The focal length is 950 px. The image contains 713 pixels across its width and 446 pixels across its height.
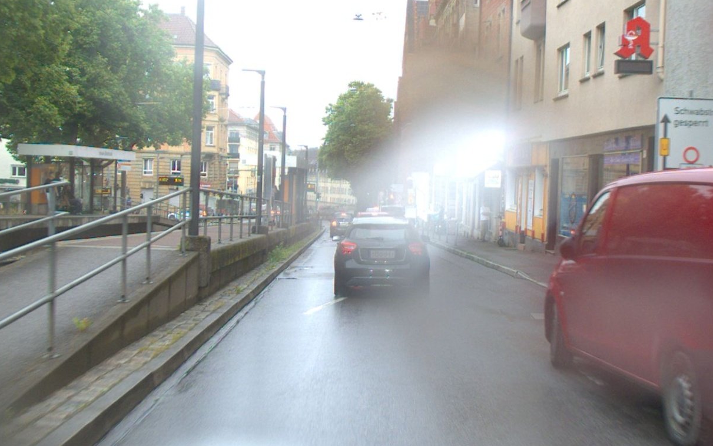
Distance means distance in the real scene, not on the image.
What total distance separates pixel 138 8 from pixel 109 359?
67.2 metres

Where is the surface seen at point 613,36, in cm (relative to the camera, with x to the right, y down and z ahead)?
(640, -443, 2357)

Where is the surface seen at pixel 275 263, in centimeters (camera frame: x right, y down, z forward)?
(-195, 92, 2288)

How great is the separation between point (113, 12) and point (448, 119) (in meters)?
23.6

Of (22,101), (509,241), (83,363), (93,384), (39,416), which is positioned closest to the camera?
(39,416)

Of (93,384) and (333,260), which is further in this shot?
(333,260)

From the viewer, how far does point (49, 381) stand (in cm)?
673

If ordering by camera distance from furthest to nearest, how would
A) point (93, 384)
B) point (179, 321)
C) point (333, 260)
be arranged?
point (333, 260) → point (179, 321) → point (93, 384)

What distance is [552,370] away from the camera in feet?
29.0

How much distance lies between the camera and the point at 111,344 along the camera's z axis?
855 cm

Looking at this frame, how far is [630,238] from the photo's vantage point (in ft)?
25.0

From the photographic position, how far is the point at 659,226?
6.97 meters

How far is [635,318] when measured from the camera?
7355 mm

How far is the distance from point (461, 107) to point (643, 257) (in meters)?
46.5

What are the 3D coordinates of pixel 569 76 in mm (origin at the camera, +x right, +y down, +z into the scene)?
(6226, -4088, 27748)

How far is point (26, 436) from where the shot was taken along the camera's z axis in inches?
221

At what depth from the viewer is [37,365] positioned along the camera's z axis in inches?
275

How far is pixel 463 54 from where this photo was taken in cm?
5158

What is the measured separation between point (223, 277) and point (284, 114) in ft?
58.0

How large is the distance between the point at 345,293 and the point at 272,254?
1027 cm

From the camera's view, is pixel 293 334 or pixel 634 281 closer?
pixel 634 281

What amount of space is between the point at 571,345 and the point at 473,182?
42.0 metres

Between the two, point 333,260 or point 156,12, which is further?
point 156,12
